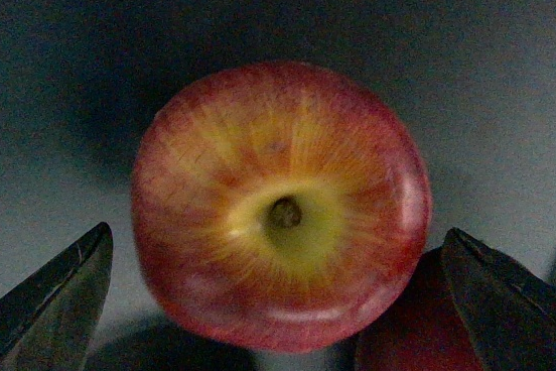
to reach the darker red fruit located at (x=405, y=347) the gripper should move how much each direction in its frame
Answer in cm. Format: JSON Use signs: + is left and down and forward.
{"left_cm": -4.2, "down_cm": 4.5, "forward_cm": 0.0}
To center the apple located at (x=279, y=206) on the gripper's axis, what sideways and vertical motion is required (cm)? Format: JSON Positive means left and down.
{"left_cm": 0.0, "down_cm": -1.4}
